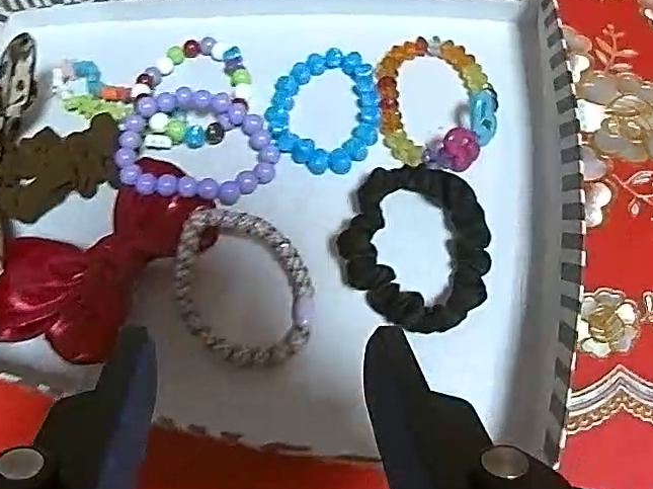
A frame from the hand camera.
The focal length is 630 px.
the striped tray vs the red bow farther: the striped tray
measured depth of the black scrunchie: 23.8 cm
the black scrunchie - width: 5.9 cm
